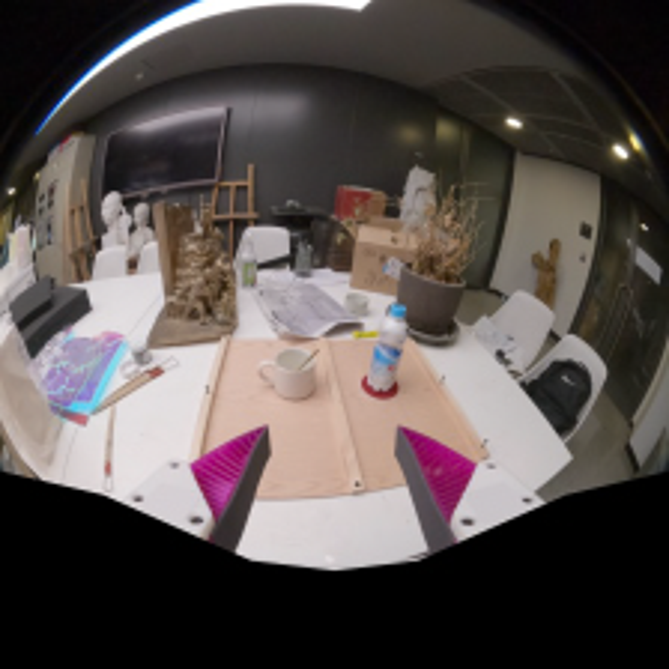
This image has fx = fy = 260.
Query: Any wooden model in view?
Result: yes
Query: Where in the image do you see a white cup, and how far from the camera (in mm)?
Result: (x=291, y=374), 503 millimeters
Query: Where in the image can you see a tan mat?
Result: (x=330, y=434)
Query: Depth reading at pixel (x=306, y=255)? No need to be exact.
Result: 1130 millimeters
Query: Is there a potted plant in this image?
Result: yes
